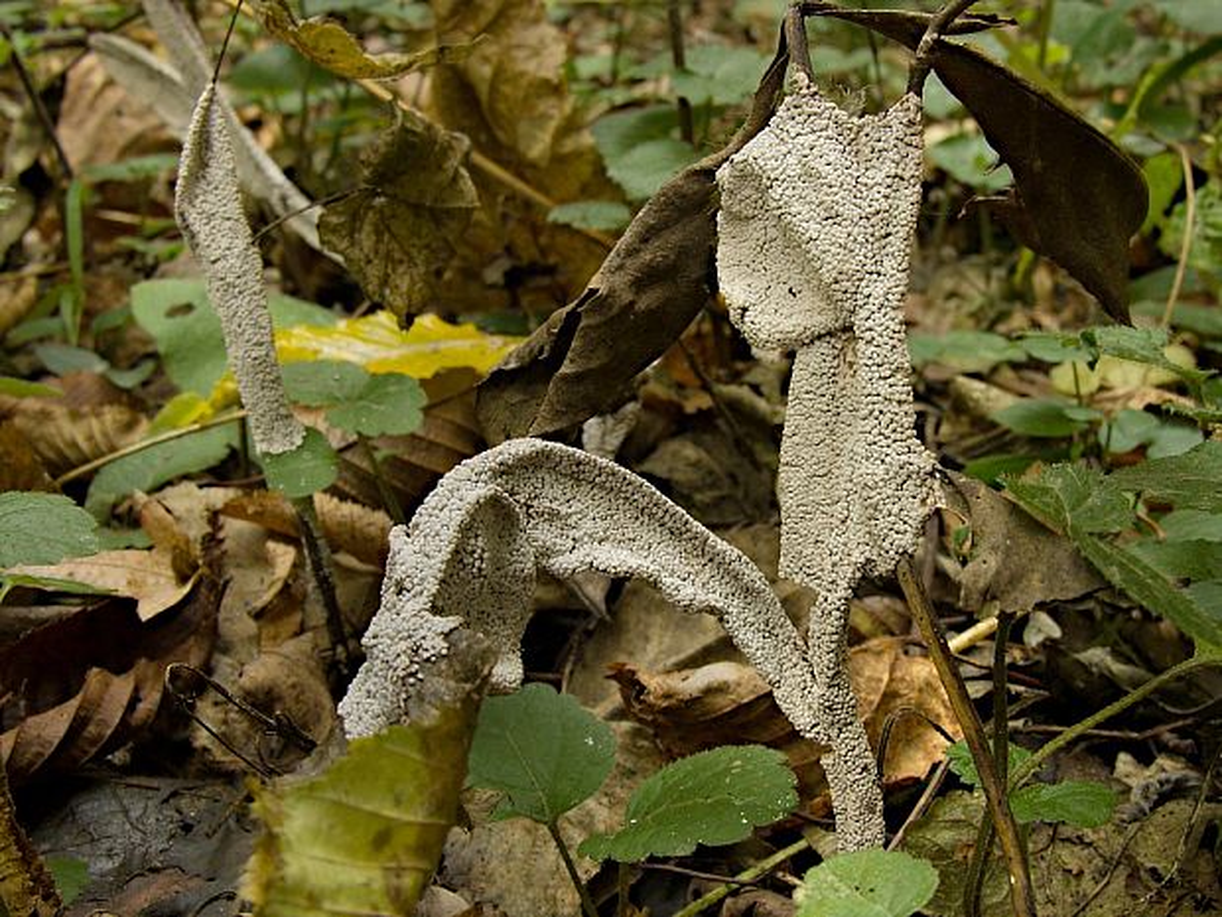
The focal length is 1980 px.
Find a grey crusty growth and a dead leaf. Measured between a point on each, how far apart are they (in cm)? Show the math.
Grey crusty growth: pixel (842, 371), depth ≈ 19.6 cm
Dead leaf: pixel (619, 306), depth ≈ 21.2 cm
Offset in the image plane ≈ 2.3 cm
Depth offset = 21.2 − 19.6 = 1.6 cm
Total distance = √(offset in the image plane² + depth offset²) = √(2.3² + 1.6²) = 2.8 cm
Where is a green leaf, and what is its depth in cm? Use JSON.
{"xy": [700, 803], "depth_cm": 20.6}
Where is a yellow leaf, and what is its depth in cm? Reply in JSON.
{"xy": [397, 346], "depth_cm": 31.8}
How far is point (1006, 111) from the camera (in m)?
0.205
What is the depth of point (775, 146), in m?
0.194
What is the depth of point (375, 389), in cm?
26.2
